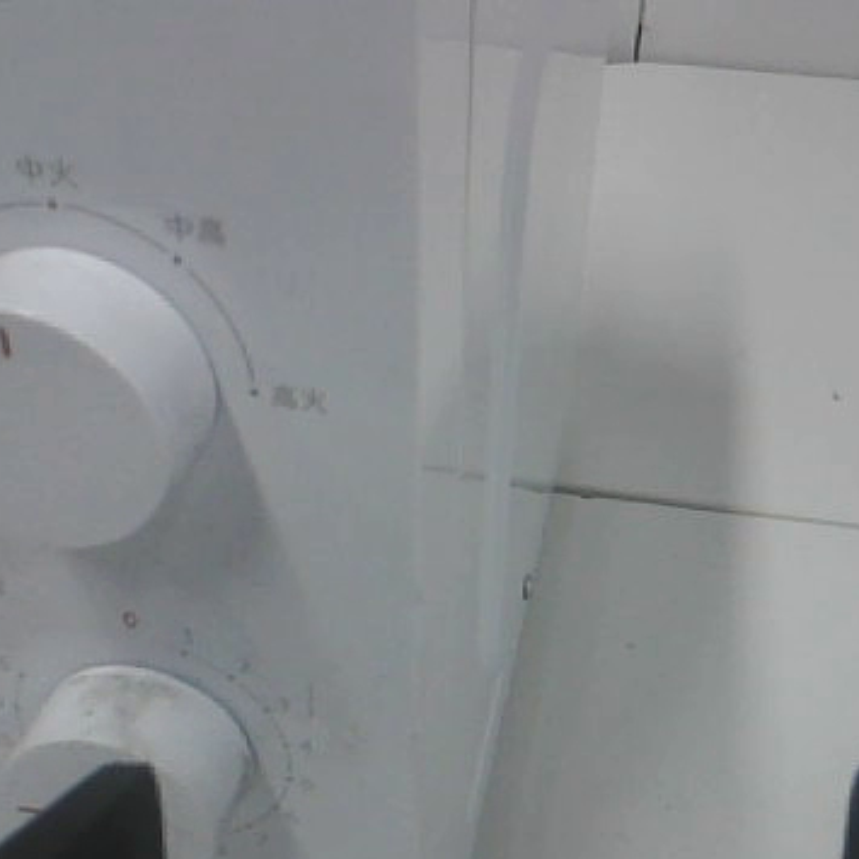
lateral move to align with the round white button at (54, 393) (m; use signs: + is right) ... -0.06
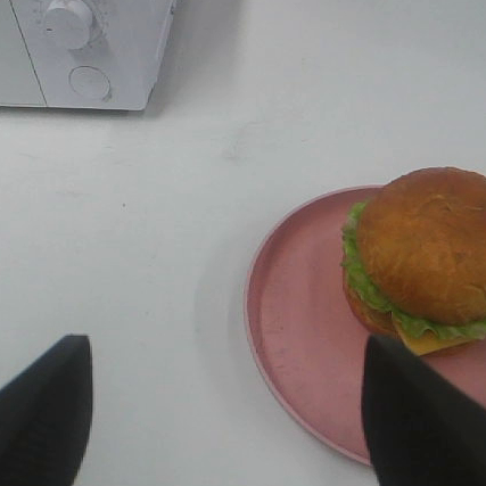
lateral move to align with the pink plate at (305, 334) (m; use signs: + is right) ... 0.06
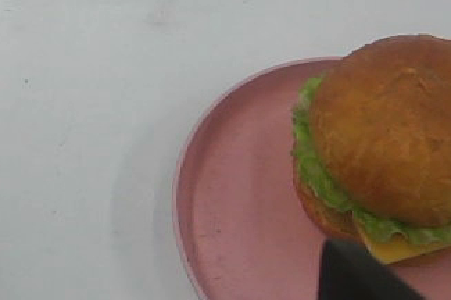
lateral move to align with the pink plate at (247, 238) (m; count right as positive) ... 0.06
